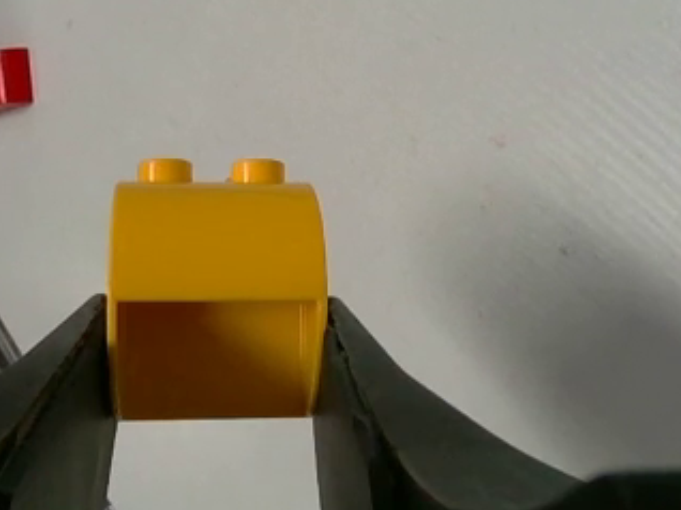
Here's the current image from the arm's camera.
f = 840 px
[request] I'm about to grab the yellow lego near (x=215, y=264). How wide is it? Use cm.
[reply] Roughly 3.2cm.
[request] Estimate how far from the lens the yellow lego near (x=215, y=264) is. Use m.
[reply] Roughly 0.127m.
